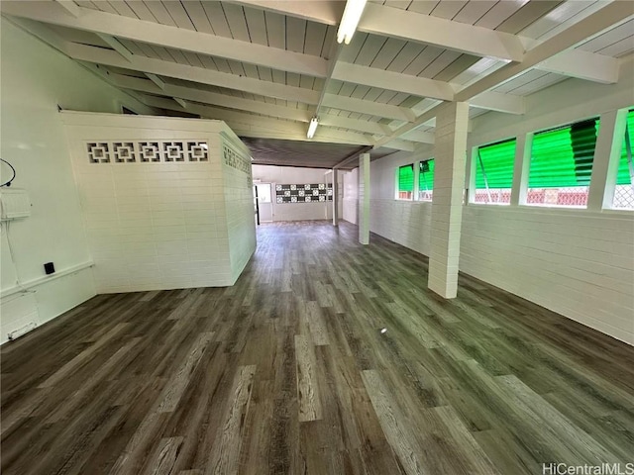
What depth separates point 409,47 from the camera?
91.9 inches

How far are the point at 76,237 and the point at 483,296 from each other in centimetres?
535

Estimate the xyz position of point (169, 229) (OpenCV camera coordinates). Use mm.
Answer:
(-2103, -120, 3566)

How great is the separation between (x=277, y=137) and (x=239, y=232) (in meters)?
2.30

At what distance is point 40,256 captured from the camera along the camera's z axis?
2670mm

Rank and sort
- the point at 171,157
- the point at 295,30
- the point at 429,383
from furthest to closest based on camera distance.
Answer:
1. the point at 171,157
2. the point at 295,30
3. the point at 429,383

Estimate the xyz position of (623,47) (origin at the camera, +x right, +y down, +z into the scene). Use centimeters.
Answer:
(256, -158, 208)

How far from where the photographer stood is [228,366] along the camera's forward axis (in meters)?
2.02

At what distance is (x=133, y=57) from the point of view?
309 centimetres

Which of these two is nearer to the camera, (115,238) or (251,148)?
(115,238)

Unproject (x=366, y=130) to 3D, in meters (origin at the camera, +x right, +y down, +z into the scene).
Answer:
(0.94, -2.06, 4.79)

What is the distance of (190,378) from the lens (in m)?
1.89

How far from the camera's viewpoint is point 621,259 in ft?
7.45

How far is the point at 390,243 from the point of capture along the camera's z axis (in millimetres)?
6938

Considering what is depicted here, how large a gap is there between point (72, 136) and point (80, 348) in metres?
2.62

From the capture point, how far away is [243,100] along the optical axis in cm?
432

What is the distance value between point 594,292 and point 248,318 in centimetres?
359

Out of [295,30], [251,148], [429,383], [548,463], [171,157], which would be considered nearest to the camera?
[548,463]

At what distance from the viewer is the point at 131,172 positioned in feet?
11.1

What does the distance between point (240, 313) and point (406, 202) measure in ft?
16.5

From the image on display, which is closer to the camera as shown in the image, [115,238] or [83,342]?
[83,342]

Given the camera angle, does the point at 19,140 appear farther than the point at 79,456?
Yes

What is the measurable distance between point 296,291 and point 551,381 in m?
2.69
